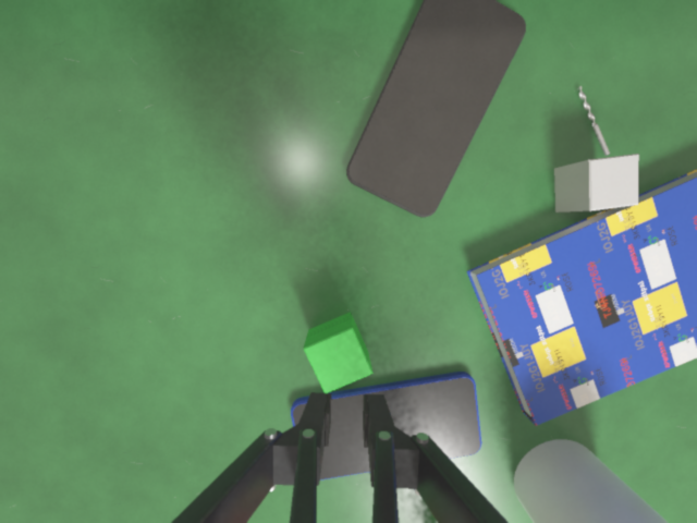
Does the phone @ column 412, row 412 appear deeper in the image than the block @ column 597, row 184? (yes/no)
Yes.
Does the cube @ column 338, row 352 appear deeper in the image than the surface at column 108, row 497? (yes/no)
No.
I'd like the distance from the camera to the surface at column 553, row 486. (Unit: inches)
Along the camera's viewing axis, the surface at column 553, row 486 is 8.9 inches out.
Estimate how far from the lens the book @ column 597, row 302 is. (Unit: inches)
The depth of the book @ column 597, row 302 is 8.8 inches.
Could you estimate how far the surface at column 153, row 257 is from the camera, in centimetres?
From the lens, the surface at column 153, row 257 is about 22.7 centimetres away.
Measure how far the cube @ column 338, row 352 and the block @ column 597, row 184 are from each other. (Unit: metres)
A straight line from the cube @ column 338, row 352 to the block @ column 597, row 184 would be 0.207 metres long.
